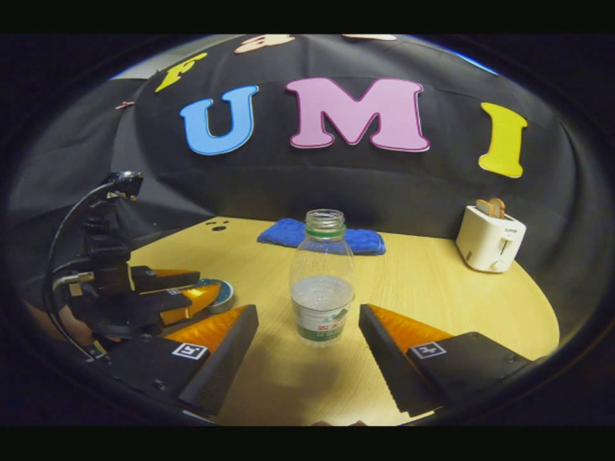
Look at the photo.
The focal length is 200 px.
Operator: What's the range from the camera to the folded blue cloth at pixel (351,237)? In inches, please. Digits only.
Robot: 20.1
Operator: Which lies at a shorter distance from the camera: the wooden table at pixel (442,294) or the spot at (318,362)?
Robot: spot at (318,362)
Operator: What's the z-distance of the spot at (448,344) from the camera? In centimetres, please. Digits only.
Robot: 5.9
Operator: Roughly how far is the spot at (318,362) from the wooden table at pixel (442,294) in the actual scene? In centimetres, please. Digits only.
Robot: 28.1
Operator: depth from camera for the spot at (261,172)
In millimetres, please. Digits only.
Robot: 586
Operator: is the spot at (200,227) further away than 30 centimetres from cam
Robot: Yes
